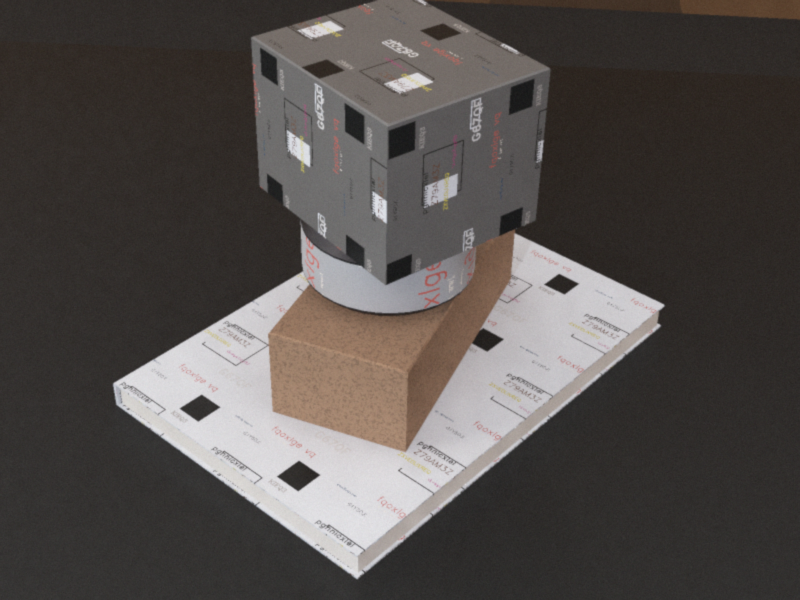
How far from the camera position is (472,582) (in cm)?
53.6

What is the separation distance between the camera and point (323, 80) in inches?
20.59

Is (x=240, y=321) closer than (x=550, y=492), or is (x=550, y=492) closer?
(x=550, y=492)

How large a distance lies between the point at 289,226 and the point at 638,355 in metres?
0.231

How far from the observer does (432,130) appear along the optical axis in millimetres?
510

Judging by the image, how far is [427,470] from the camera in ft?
1.868

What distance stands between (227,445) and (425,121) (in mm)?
185

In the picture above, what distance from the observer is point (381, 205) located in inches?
20.42

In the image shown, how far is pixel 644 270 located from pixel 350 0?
84.36 inches

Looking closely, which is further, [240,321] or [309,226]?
[240,321]

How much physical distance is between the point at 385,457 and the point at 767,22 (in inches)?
93.34

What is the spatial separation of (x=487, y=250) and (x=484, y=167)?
9.2 centimetres

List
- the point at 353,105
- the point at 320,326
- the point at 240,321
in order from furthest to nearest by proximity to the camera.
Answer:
the point at 240,321 > the point at 320,326 > the point at 353,105

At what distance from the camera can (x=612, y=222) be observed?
2.523 ft

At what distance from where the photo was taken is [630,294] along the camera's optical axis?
68.3 centimetres

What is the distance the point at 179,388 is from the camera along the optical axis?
2.010 ft

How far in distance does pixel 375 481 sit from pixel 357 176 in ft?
0.462

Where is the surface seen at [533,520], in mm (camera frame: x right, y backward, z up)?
(61, -566, -101)

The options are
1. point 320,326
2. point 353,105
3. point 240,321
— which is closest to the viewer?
point 353,105

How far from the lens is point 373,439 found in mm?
581

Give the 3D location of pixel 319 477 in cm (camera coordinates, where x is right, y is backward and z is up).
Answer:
(-3.7, -56.5, -8.1)

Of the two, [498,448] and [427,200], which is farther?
[498,448]

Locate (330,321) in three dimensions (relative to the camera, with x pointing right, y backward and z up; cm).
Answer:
(-3.3, -57.7, -1.0)
